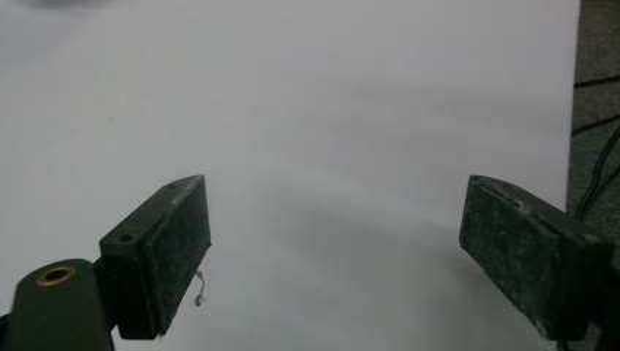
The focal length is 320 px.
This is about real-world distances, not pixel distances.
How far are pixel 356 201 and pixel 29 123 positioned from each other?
8.57 inches

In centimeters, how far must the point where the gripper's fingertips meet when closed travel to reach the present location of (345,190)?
1.7

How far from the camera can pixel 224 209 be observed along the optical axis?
0.137m

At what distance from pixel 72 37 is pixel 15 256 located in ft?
0.566

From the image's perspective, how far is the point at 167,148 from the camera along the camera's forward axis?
16.3cm

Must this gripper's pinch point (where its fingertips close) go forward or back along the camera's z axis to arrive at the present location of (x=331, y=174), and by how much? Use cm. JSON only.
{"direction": "forward", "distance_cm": 2.1}

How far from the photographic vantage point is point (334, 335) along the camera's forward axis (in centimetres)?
10.5

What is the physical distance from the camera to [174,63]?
0.636ft

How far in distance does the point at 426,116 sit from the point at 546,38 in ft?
0.210

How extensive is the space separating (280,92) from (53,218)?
13.2 centimetres

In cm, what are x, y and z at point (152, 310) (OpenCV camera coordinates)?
(-3.3, 2.9, 6.7)

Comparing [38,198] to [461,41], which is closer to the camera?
[461,41]

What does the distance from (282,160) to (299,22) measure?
0.091 m

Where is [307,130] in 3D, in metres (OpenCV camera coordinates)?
(-0.001, -0.020, 0.146)

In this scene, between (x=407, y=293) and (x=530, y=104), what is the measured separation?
8.9 cm

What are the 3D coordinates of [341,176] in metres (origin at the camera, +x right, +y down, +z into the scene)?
(0.013, 0.000, 0.132)

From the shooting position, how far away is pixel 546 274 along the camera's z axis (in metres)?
0.066

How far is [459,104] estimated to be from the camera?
0.437 ft

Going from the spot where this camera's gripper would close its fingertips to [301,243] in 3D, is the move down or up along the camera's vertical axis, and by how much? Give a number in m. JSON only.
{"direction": "down", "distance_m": 0.020}

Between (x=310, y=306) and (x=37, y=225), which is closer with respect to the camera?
(x=310, y=306)

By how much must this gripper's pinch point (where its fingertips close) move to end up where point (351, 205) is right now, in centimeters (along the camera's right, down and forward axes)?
(0.8, 0.5, 1.2)

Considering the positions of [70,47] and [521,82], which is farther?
[70,47]

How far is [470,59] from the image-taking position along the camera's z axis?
0.142m

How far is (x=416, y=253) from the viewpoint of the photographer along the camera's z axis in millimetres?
111

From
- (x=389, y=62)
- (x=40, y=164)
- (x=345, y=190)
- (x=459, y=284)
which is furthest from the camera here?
(x=40, y=164)

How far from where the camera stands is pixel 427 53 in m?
0.150

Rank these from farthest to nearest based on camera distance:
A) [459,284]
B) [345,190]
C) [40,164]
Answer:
1. [40,164]
2. [345,190]
3. [459,284]
